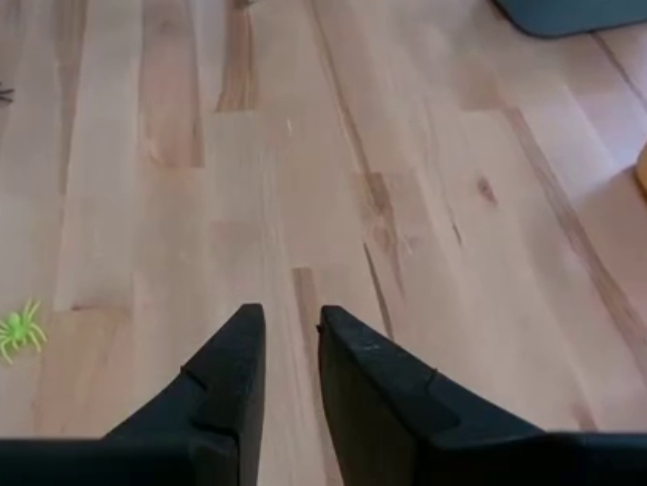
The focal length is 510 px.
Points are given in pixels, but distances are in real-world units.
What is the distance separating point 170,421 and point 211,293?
0.218 m

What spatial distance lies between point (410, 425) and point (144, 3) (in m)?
0.435

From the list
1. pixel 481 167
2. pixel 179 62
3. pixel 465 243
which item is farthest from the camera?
pixel 179 62

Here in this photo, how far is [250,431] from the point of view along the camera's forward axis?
70mm

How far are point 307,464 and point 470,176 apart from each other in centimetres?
20.3

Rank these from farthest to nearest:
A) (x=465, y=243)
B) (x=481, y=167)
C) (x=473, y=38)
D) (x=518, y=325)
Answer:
(x=473, y=38) > (x=481, y=167) > (x=465, y=243) > (x=518, y=325)

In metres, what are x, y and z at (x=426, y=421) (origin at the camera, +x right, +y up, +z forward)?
(0.012, -0.022, 0.064)

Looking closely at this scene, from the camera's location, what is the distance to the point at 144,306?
264 millimetres

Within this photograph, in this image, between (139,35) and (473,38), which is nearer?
(139,35)

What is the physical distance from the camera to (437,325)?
0.915 feet

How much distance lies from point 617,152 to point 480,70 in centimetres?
10.8

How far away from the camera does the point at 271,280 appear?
0.924 feet

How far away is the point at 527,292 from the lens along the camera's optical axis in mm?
296

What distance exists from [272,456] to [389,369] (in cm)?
17.6

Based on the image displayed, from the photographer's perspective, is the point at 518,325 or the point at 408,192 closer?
the point at 518,325

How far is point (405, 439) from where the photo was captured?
0.066 meters

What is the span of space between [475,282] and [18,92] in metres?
0.328

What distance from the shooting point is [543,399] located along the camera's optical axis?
0.264 metres

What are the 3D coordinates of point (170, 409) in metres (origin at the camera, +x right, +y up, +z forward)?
(-0.019, -0.021, 0.062)

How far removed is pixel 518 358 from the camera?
27.4 cm

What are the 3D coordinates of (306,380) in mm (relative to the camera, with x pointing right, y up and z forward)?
(-9, -68, 254)

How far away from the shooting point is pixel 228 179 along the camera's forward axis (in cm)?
31.7

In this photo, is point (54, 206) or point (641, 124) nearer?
point (54, 206)
